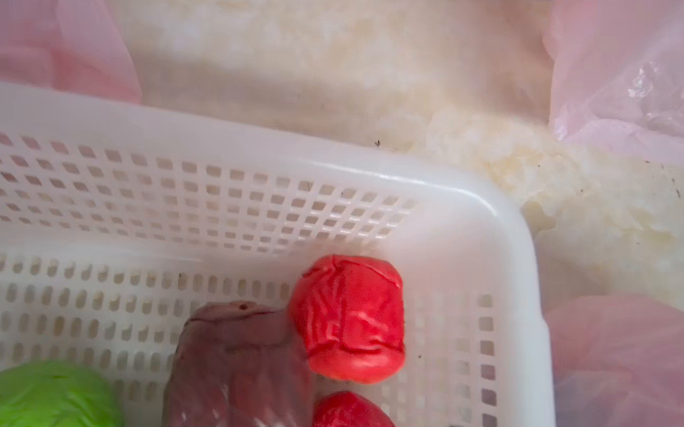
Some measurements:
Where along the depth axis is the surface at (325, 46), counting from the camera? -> About 0.30 meters from the camera.
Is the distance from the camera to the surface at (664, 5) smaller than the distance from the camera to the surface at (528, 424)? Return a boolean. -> false
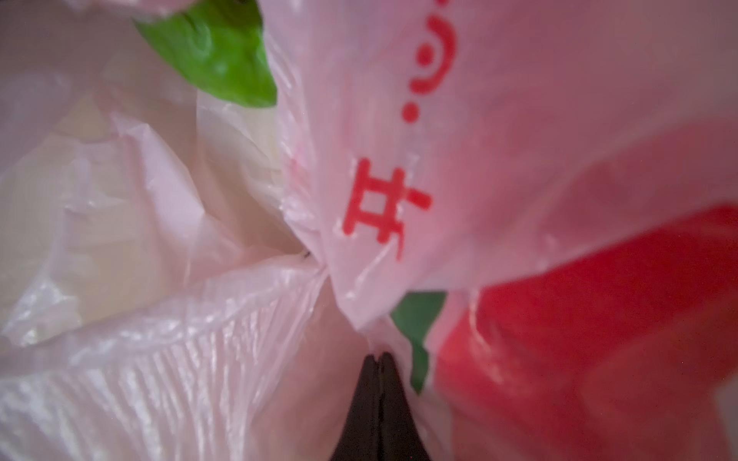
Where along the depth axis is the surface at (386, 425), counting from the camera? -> About 0.07 meters from the camera.
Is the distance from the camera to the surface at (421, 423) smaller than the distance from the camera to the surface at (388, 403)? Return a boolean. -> false
